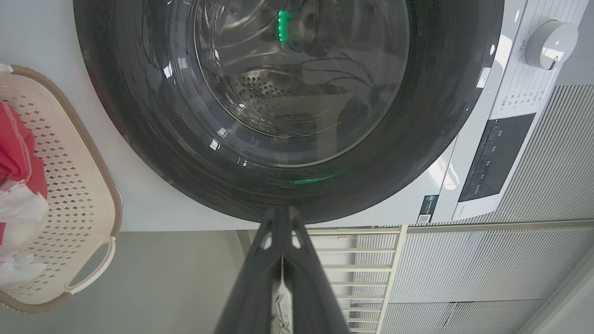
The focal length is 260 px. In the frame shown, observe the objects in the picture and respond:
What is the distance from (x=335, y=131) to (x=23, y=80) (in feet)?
1.371

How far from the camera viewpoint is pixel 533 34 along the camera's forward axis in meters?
0.314

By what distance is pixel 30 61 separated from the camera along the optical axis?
0.328 m

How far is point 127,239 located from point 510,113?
32.72 inches

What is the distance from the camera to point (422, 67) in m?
0.317

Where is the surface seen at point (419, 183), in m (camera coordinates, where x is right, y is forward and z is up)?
(0.197, 0.433, -0.026)

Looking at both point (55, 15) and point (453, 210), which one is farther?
point (453, 210)

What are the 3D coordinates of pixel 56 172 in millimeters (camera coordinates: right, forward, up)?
(-392, 396, -9)

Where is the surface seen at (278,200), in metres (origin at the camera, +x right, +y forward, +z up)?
(-0.029, 0.407, -0.051)

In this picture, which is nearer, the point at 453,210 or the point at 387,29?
the point at 387,29

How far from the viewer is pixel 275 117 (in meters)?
0.403

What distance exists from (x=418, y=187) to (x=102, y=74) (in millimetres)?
480

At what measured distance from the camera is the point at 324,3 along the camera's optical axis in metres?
0.329

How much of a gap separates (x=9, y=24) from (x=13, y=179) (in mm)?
208

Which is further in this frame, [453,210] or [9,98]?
[453,210]

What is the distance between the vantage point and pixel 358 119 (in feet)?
1.231

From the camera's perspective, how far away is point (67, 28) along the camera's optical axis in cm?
30.6

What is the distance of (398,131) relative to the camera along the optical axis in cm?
35.7

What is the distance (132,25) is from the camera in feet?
0.919

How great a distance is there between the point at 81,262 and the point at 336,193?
15.59 inches

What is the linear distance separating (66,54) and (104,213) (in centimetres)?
25.3
